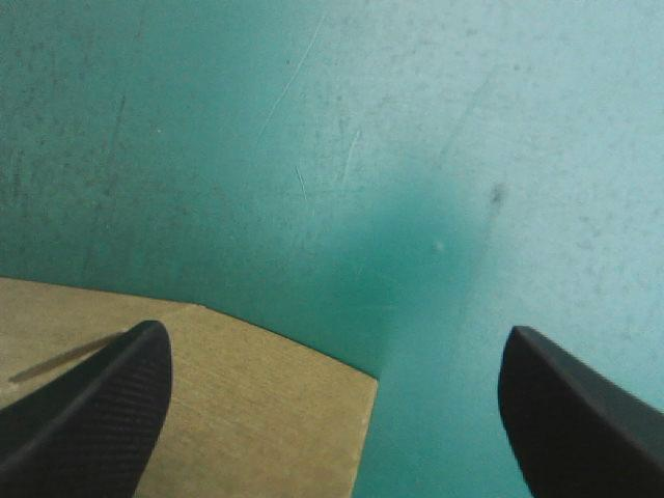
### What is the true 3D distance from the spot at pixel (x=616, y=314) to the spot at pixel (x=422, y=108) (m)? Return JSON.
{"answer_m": 0.130}

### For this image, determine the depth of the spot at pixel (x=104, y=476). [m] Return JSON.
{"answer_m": 0.091}

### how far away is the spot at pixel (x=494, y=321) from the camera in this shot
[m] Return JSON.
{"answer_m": 0.245}

